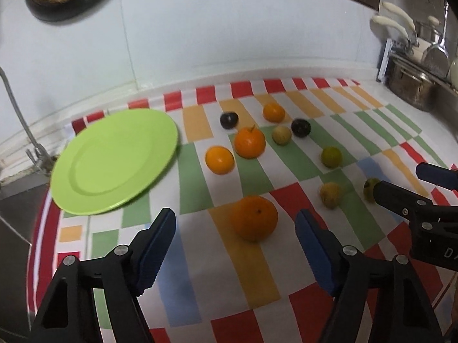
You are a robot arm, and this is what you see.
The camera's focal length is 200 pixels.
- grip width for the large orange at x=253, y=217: 4.1 cm
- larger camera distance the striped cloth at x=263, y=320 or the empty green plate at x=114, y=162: the empty green plate
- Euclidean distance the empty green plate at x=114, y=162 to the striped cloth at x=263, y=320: 26.3 cm
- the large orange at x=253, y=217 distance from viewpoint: 15.8 cm
